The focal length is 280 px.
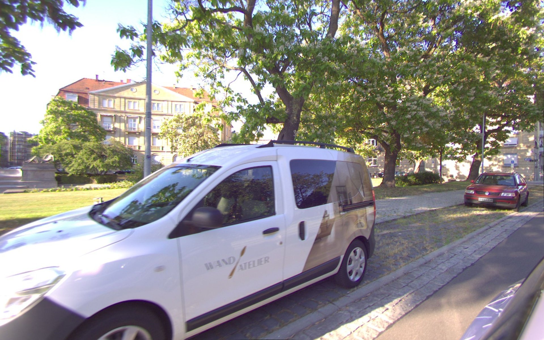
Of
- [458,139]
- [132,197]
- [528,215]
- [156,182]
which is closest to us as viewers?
[132,197]

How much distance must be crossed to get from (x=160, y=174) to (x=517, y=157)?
202 ft

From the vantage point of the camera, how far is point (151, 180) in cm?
283

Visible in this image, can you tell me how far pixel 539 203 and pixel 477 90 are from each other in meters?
6.21

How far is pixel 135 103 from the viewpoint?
66.3 m

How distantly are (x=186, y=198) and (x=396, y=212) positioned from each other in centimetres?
740

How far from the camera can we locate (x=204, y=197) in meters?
3.88

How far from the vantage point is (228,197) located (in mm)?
3559

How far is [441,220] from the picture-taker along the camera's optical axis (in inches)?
326

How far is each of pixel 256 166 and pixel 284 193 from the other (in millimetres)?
1003

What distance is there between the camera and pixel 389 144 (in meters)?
18.3

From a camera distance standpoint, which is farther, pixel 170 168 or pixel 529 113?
pixel 529 113

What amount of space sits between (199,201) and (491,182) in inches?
553

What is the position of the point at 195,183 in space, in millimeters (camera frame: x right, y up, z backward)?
(-612, -135, -2353)

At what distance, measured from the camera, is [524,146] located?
4631cm

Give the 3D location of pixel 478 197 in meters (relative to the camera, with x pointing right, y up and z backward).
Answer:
(8.23, -1.17, -10.98)

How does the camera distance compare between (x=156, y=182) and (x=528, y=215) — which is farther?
(x=528, y=215)

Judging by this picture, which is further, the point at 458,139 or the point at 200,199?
the point at 458,139

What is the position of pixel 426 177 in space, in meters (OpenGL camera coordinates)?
(13.69, -0.87, -24.30)

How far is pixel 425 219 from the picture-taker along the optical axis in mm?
8200

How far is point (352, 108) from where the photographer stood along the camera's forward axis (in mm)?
18645

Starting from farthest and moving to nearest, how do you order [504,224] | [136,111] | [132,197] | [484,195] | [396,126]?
[136,111] → [396,126] → [484,195] → [504,224] → [132,197]

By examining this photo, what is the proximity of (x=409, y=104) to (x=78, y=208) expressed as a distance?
1413cm
